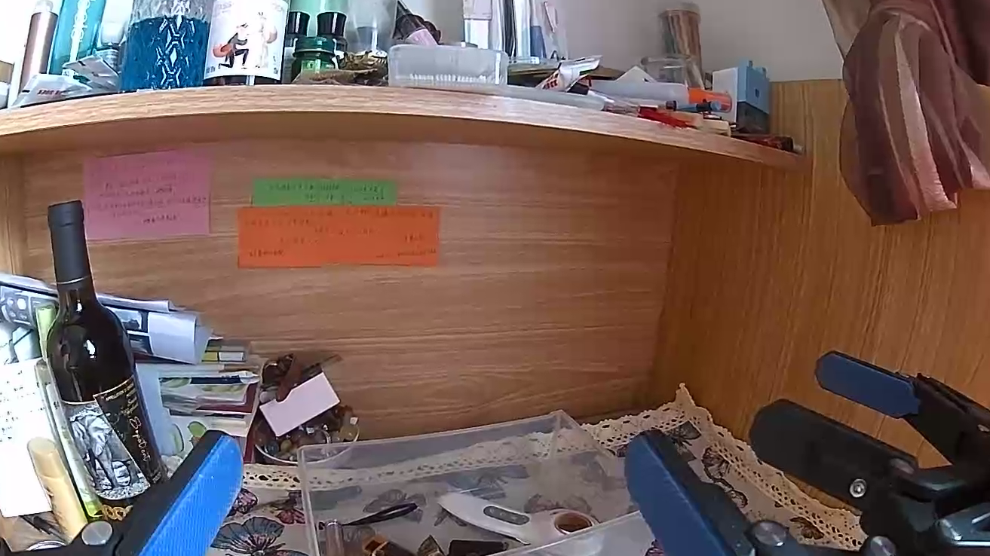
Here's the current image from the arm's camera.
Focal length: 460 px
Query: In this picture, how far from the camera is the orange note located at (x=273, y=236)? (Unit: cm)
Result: 43.9cm
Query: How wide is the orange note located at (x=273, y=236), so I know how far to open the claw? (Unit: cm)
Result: 5.9cm
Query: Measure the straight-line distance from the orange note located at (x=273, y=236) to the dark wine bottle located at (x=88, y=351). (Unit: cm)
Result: 22.8cm
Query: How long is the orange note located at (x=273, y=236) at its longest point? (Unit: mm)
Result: 207mm
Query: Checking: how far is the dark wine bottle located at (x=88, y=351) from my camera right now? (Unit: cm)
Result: 24.7cm
